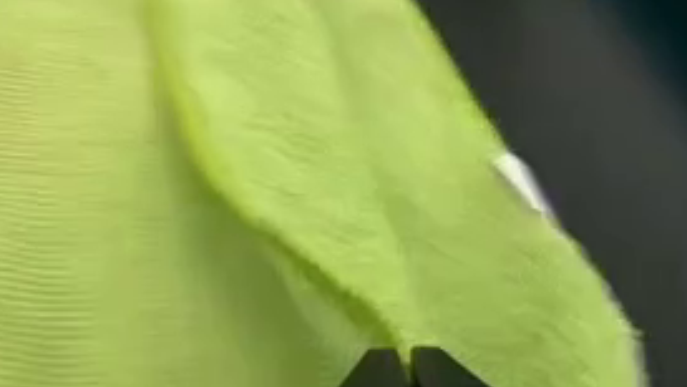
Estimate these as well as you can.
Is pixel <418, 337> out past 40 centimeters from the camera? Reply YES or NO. NO
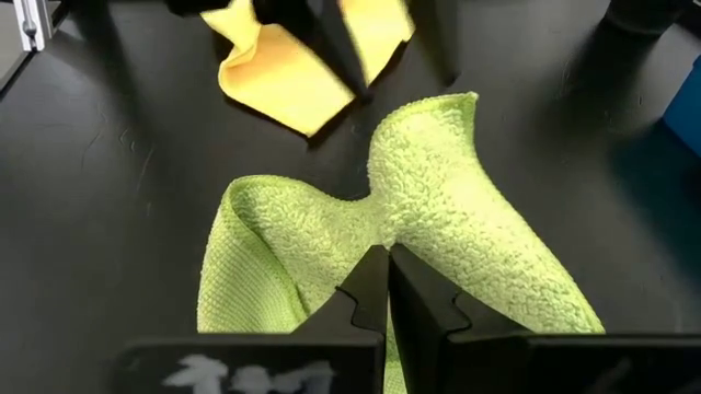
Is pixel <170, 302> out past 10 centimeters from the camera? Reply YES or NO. YES
